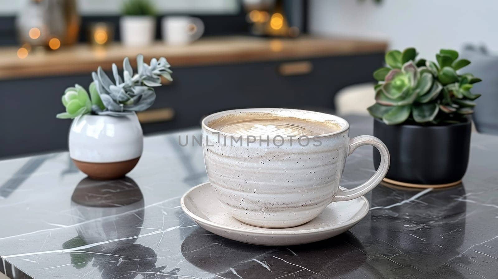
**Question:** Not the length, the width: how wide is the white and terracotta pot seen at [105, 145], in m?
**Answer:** approximately 0.073 metres

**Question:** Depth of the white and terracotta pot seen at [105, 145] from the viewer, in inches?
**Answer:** approximately 31.9 inches

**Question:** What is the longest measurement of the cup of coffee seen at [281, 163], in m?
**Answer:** approximately 0.145 metres

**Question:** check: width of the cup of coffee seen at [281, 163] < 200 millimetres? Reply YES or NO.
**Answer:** YES

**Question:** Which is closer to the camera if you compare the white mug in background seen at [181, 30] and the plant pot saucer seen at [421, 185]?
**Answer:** the plant pot saucer

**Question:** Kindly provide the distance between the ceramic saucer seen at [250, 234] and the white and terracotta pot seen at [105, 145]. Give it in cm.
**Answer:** approximately 23.3 centimetres

